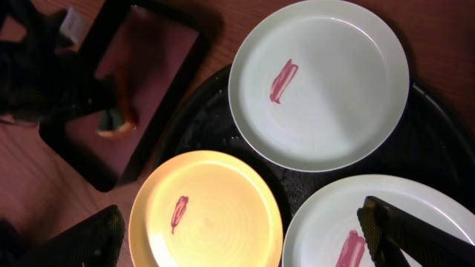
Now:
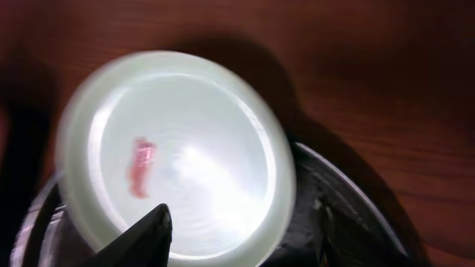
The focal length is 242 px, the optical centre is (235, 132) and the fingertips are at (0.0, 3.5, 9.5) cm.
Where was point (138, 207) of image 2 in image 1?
[269, 113]
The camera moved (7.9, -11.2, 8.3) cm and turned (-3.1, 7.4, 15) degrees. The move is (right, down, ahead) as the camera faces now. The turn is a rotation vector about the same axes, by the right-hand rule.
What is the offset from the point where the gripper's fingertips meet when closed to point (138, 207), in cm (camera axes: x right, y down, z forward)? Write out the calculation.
Match in image 1: (269, 113)
Lens distortion: small
Corrected for the turn = (269, 113) rotated by (3.1, -7.4, -15) degrees = (230, 96)
Shift in y = 96 - 207 = -111 px
Pixels from centre = 96 - 132 = -36 px
Depth = (focal length * move down - pixels from centre * move ahead) / shift = (242 * (-11.2) - (-36) * 8.3) / (-111) = (-2710.4 - (-298.8)) / (-111) = -2411.6 / (-111) = 21.7 cm
Right of the camera = (x - centre x) * depth / focal length = (138 - 235) * 21.7 / 242 = -8.7 cm
Down from the camera = (y - centre y) * depth / focal length = (207 - 132) * 21.7 / 242 = 6.7 cm
From the fingertips = (right, down, depth) - fingertips = (-8.7, 6.7, 21.7) - (0.0, 3.5, 9.5) = (-8.7, 3.2, 12.2) cm
Would closing now pinch that exact spot? no
